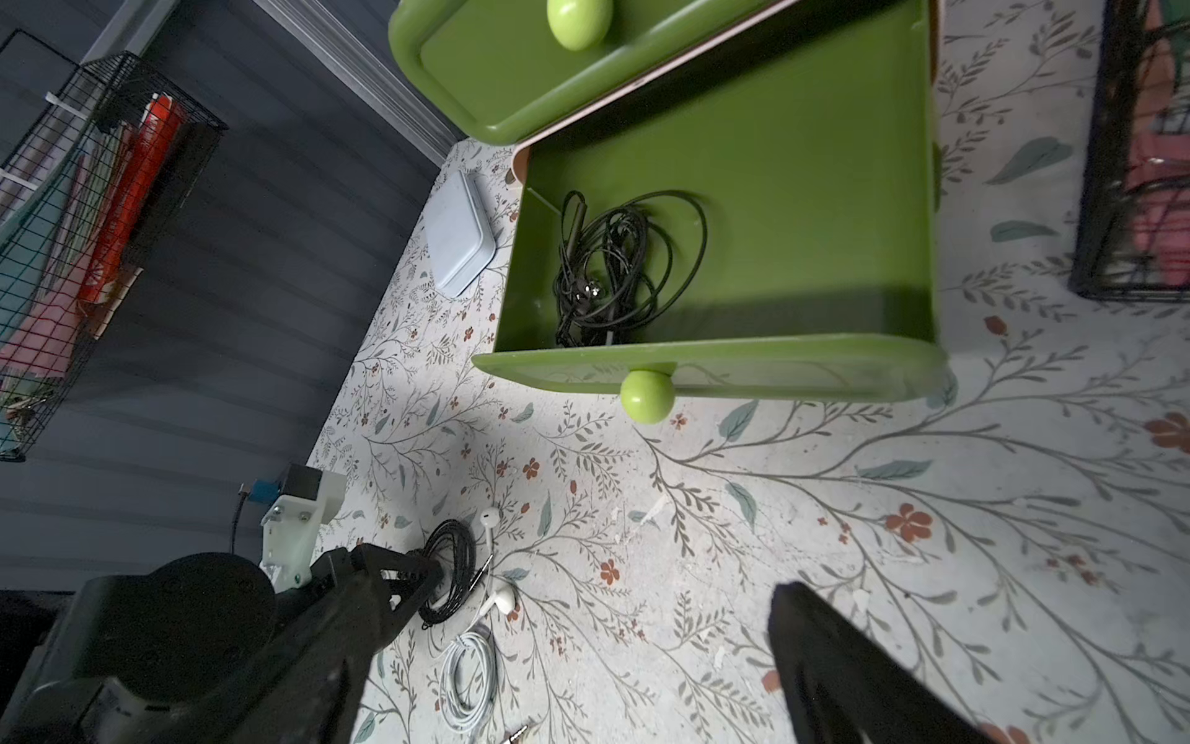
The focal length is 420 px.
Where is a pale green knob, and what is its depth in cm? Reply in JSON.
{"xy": [646, 391], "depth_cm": 17.5}
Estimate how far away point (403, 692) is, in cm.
34.5
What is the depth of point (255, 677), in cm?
6.5
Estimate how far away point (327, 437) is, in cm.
62.5
